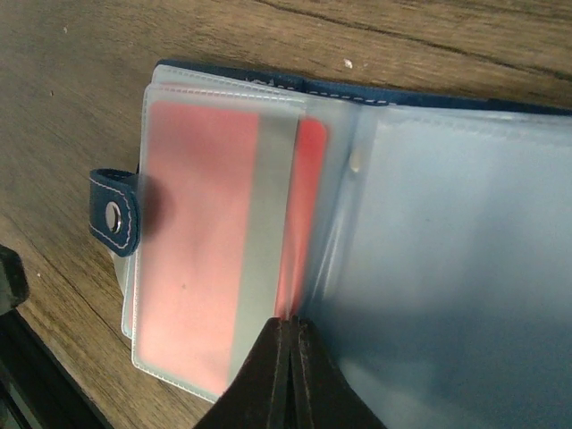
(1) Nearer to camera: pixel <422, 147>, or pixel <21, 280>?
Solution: pixel <422, 147>
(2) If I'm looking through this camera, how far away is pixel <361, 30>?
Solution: 3.4 inches
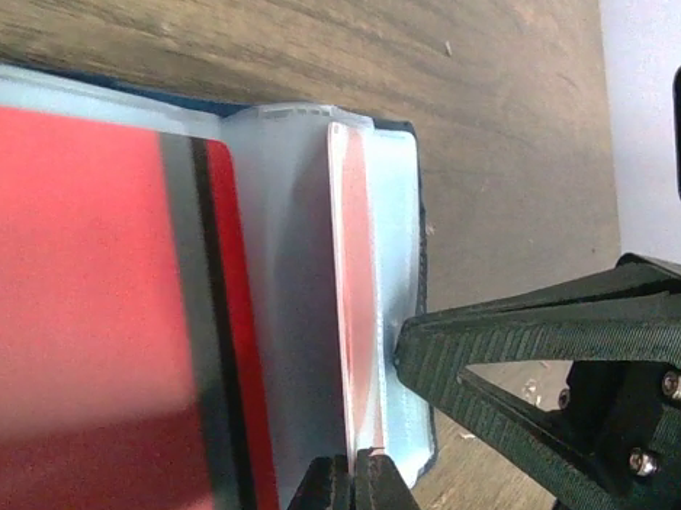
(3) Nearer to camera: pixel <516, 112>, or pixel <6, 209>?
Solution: pixel <6, 209>
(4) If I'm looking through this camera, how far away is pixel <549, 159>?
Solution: 13.8 inches
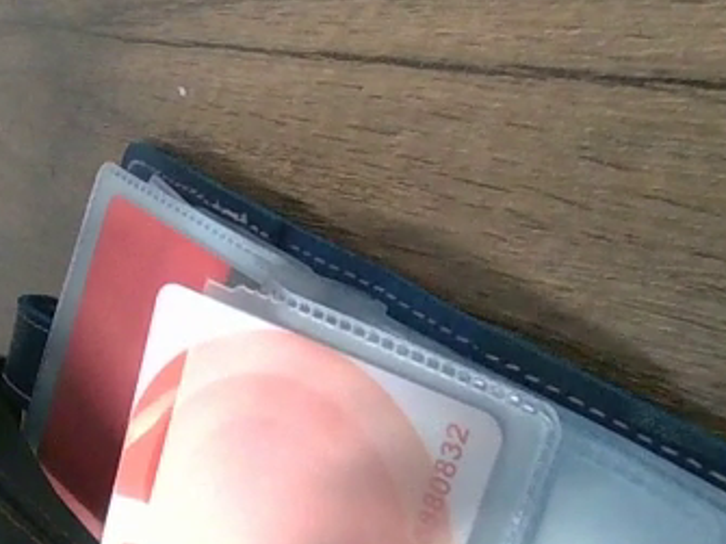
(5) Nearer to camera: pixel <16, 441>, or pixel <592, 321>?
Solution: pixel <592, 321>
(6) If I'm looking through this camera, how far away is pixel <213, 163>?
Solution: 6.4 inches
